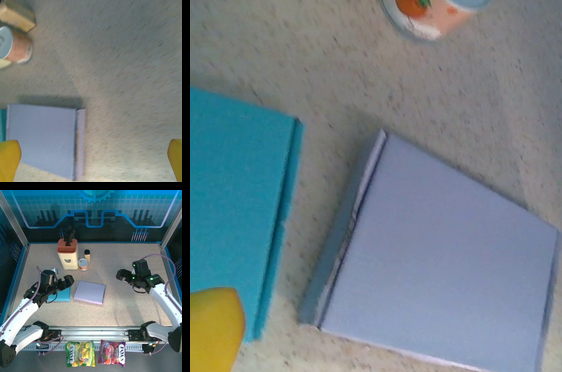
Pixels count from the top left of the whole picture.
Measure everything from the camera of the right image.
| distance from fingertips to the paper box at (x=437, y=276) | 7.1 inches |
